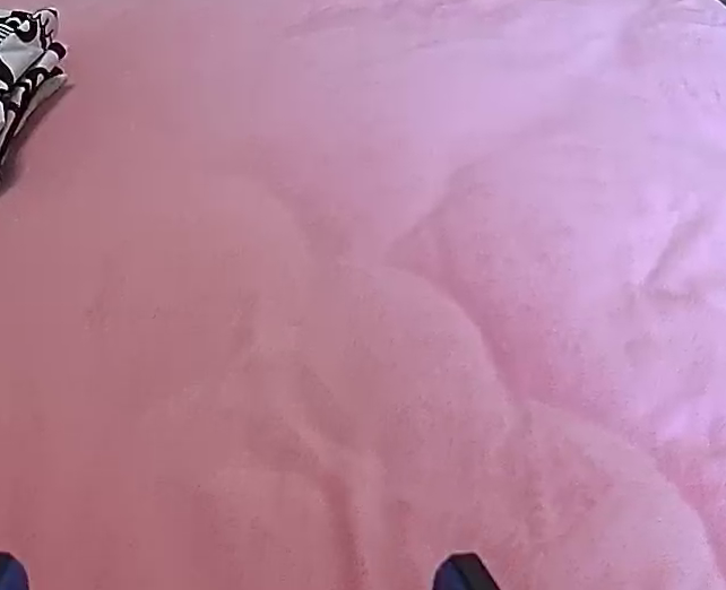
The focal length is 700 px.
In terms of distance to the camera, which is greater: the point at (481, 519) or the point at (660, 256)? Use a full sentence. For the point at (481, 519) versus the point at (660, 256), the deeper object is the point at (660, 256).
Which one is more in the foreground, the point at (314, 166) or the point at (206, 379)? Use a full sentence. Of the point at (314, 166) and the point at (206, 379), the shallower in depth is the point at (206, 379).
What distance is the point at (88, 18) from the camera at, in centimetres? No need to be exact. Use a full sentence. The point at (88, 18) lies at roughly 82 cm from the camera.
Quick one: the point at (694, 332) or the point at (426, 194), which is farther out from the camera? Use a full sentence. As for the point at (426, 194) and the point at (694, 332), the farther away is the point at (426, 194).
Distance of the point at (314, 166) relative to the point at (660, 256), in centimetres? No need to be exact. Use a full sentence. The segment joining the point at (660, 256) and the point at (314, 166) has a length of 25 cm.
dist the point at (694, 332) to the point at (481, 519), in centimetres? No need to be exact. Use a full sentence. The actual distance between the point at (694, 332) and the point at (481, 519) is close to 19 cm.
